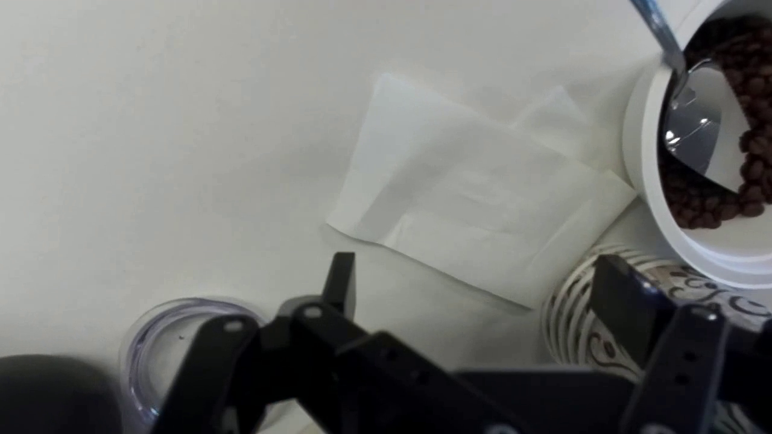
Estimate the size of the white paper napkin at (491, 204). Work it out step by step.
Physical size ≈ 14.1 cm
Opposite edges: (355, 149), (591, 245)
Size in the image = √((591 - 355)² + (245 - 149)²) = 255 px
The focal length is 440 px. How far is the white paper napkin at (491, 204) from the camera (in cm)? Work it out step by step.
Depth = focal length · physical size / size in the image = 440 · 14.1 / 255 = 24.3 cm
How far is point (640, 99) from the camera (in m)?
0.203
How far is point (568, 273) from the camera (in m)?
0.251
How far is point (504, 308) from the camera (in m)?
0.258
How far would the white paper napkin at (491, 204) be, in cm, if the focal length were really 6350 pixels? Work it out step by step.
Depth = focal length · physical size / size in the image = 6350 · 14.1 / 255 = 351.1 cm
